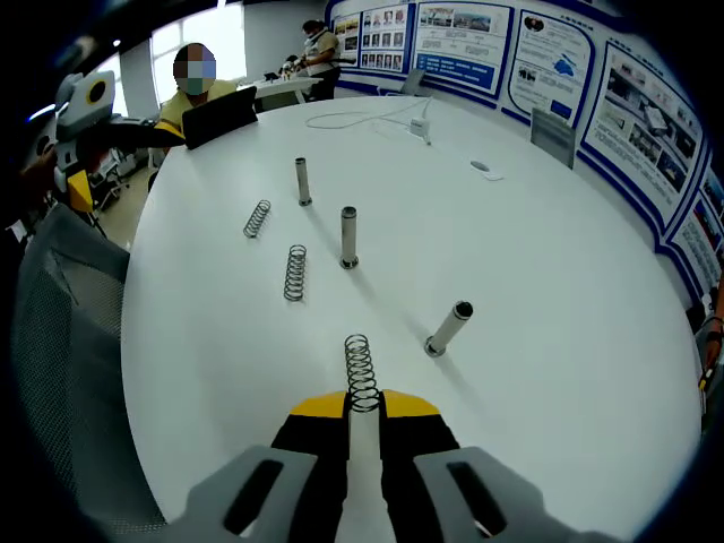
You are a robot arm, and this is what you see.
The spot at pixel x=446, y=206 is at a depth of 28 centimetres.
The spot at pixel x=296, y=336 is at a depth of 17 centimetres.
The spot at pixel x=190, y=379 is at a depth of 14 centimetres.
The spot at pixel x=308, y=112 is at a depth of 58 centimetres.
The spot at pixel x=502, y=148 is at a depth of 49 centimetres.
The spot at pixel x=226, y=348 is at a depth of 16 centimetres.
